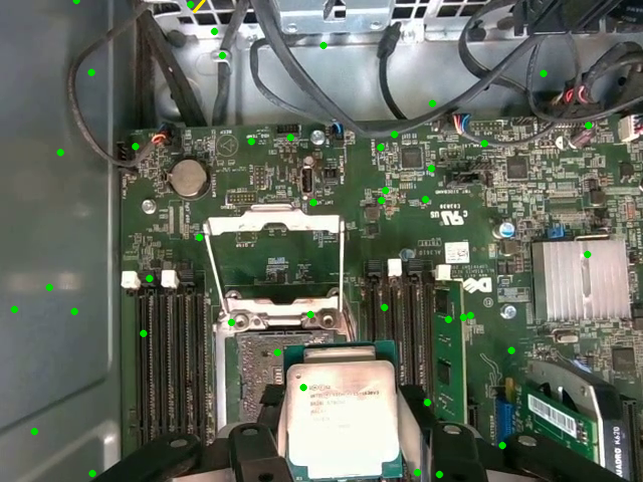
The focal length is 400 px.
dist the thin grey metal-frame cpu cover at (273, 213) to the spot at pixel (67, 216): 9.7 centimetres
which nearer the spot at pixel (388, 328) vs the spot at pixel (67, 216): the spot at pixel (67, 216)
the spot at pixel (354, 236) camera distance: 21.8 centimetres
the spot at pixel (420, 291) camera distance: 21.0 centimetres
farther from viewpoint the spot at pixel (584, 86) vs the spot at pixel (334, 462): the spot at pixel (584, 86)
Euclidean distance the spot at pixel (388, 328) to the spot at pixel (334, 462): 7.8 centimetres
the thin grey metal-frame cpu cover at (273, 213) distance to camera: 21.5 centimetres
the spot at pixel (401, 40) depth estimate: 23.5 centimetres
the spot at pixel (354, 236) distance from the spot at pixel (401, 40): 12.2 centimetres
